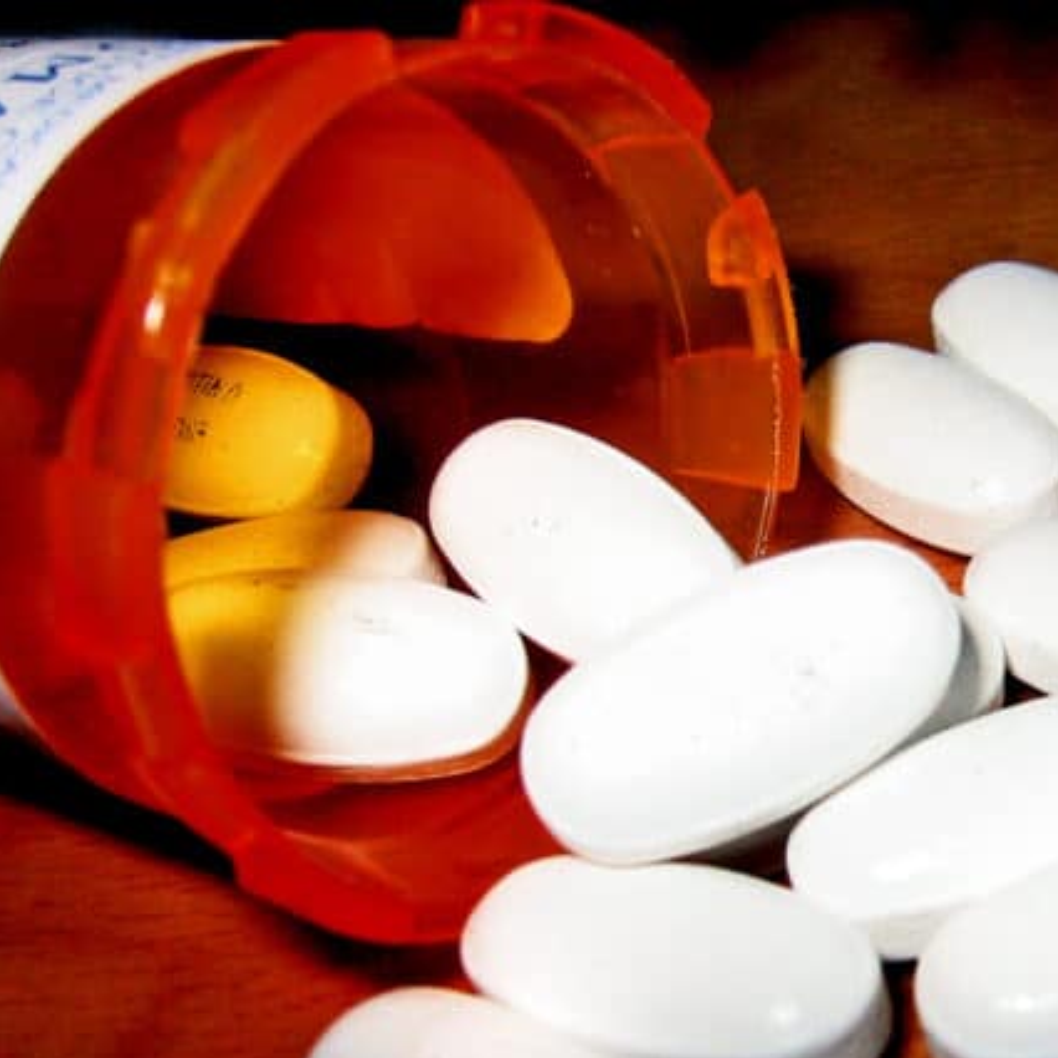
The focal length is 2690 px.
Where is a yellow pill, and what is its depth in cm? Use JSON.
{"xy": [348, 671], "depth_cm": 11.4}
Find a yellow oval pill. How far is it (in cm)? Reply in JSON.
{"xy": [306, 547], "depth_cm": 12.5}
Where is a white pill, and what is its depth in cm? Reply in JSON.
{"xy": [743, 701], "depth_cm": 11.0}
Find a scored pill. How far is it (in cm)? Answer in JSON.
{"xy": [999, 805], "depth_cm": 10.9}
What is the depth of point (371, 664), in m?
0.114
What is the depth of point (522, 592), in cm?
12.2
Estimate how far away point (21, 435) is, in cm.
10.8
